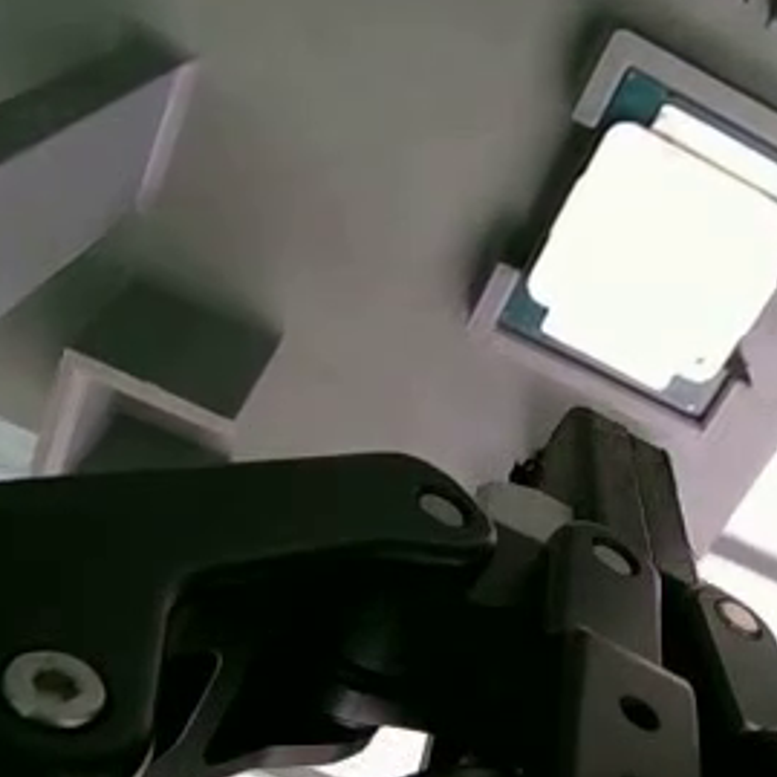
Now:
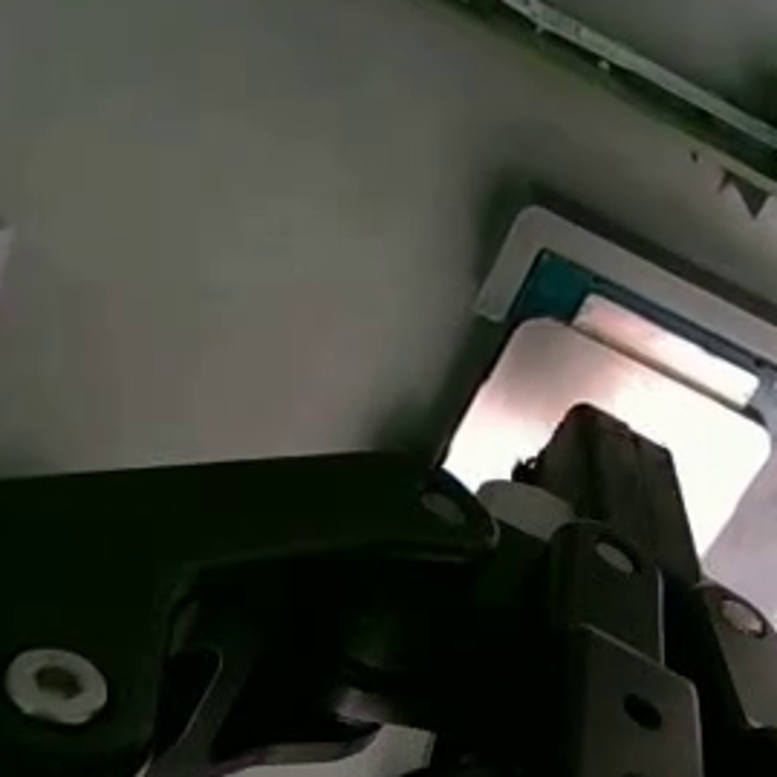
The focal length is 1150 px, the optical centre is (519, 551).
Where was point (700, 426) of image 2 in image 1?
[746, 219]
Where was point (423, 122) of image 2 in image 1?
out of view
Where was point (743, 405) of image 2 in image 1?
out of view
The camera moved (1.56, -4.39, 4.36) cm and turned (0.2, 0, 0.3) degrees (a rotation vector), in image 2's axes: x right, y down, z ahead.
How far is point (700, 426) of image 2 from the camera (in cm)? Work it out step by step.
Same point in image 1: (746, 219)
Lens distortion: small
Without the rotation = (746, 219) rotated by (-0.2, 0, -0.3) degrees = (744, 222)
Parallax in y = 222 − 426 = -204 px
Pixels from centre = 222 − 551 = -329 px
Depth = (focal length × move down − pixels from centre × move ahead) ÷ parallax = (1150 × (-4.39) − (-329) × 4.36) ÷ (-204) = (-5048.5 − (-1434.44)) ÷ (-204) = -3614.06 ÷ (-204) = 17.7 cm
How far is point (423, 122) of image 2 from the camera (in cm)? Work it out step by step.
Same point in image 1: out of view, so can't triangulate
Depth by eye ≈ 16.2 cm
